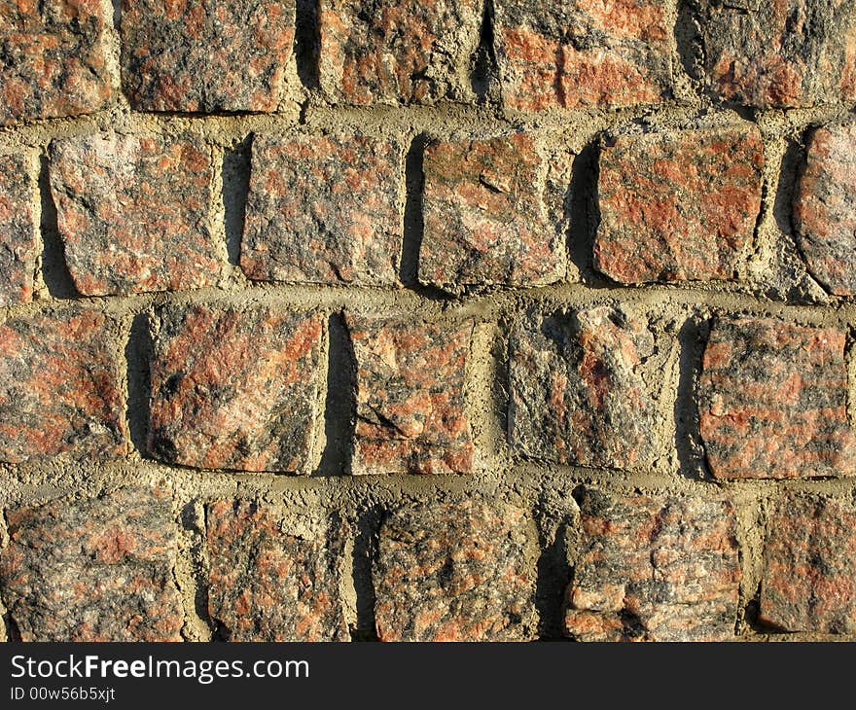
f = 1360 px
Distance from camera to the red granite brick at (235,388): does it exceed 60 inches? No.
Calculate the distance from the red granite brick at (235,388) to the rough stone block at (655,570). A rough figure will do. 11 inches.
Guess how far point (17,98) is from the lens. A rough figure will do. 33 inches.
